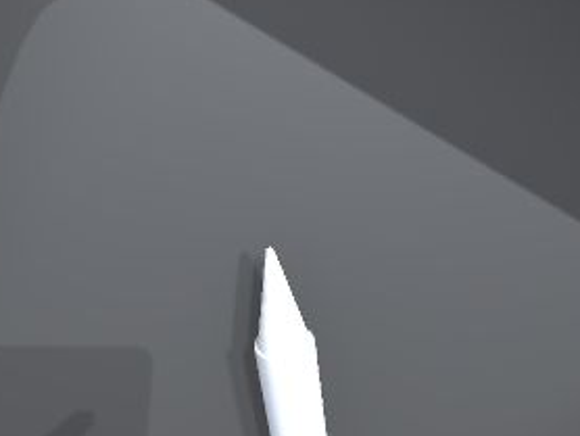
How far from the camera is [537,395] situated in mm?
213

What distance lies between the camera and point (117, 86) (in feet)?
0.465

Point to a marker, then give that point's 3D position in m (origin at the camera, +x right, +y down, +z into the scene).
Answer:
[293,393], at (0.000, 0.051, 0.170)

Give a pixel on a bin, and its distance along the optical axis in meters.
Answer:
[435, 180], 0.171 meters

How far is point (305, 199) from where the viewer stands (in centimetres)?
16.5

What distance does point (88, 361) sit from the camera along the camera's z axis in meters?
0.171

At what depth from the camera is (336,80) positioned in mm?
154

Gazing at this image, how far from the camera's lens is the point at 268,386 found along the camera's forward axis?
17.1 centimetres

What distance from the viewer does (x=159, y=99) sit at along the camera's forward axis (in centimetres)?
14.5

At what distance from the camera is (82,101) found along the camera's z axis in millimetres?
141
